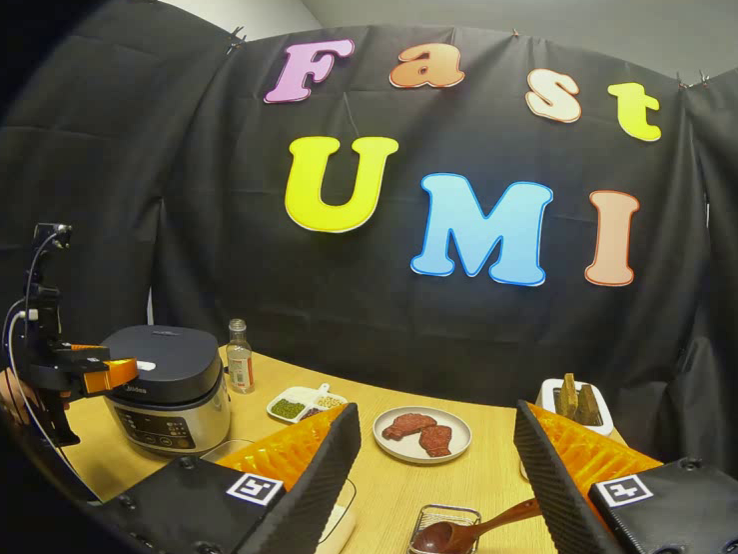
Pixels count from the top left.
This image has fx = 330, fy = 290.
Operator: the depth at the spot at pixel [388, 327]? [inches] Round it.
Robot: 33 inches
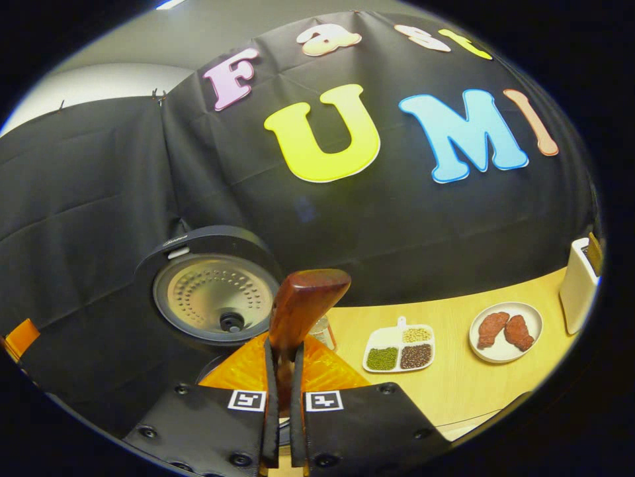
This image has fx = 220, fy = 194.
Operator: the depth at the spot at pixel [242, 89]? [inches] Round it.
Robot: 22 inches
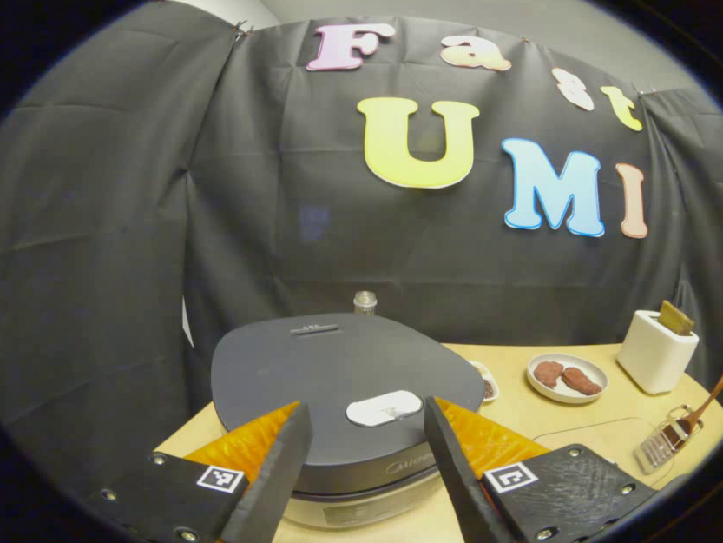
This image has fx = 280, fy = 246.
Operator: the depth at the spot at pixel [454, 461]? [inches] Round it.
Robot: 3 inches
